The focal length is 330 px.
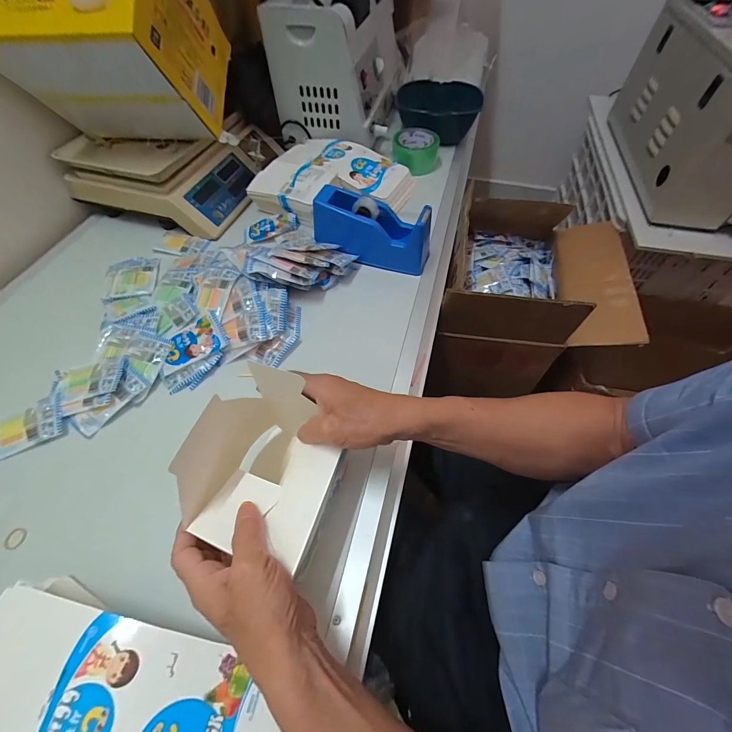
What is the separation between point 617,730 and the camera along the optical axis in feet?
0.545

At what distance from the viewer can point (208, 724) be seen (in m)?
0.267

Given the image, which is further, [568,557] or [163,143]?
[163,143]

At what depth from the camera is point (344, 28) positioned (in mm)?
619

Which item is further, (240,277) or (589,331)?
(589,331)

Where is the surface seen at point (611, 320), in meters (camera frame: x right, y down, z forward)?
(0.474, -0.088, 0.644)

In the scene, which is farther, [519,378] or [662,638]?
[519,378]

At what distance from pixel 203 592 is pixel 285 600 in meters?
0.066

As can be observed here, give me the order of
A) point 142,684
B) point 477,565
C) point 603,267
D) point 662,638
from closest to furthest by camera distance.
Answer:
1. point 662,638
2. point 142,684
3. point 477,565
4. point 603,267

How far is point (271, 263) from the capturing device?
509 mm

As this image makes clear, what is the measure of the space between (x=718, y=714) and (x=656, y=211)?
0.880 m

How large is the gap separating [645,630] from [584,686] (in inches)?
2.52

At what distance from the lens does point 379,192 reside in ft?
2.161

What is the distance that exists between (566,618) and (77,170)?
98.7cm

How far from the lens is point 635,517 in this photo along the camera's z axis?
0.786 ft

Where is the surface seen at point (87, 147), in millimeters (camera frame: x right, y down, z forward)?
(-538, -421, 644)

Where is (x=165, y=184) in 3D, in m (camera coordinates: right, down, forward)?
(-0.363, -0.328, 0.604)

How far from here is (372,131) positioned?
0.795 m

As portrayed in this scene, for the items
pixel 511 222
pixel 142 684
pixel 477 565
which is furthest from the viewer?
pixel 511 222

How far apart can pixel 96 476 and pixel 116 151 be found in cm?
60.9

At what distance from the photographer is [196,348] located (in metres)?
0.470

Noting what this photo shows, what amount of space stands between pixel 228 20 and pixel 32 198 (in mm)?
532

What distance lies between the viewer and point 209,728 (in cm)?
26.7
